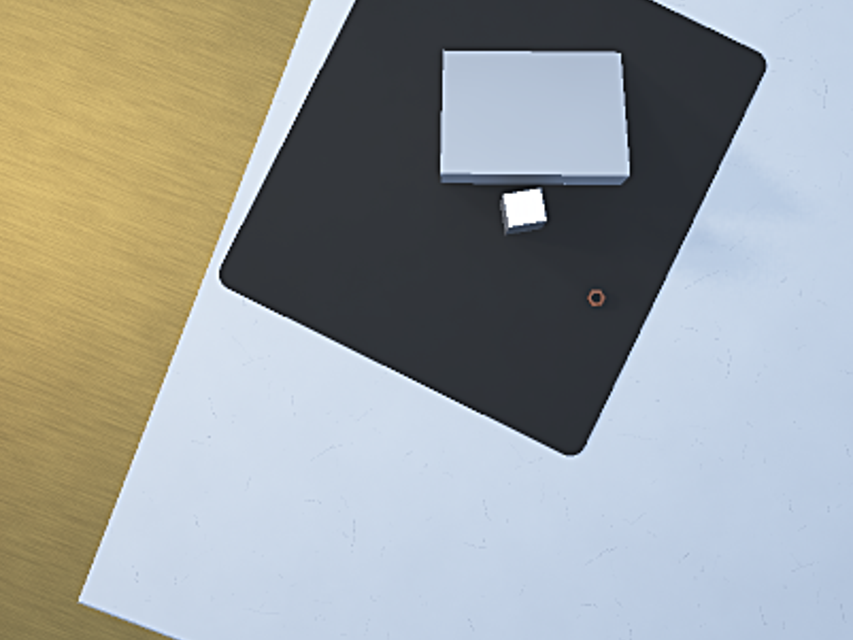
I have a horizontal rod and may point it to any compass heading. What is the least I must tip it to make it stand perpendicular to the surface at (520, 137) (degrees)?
58
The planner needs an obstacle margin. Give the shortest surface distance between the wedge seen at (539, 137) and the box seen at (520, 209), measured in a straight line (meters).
0.012
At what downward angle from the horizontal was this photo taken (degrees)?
88
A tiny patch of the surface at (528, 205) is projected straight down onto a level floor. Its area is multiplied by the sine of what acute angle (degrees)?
90
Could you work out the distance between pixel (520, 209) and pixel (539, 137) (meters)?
0.073
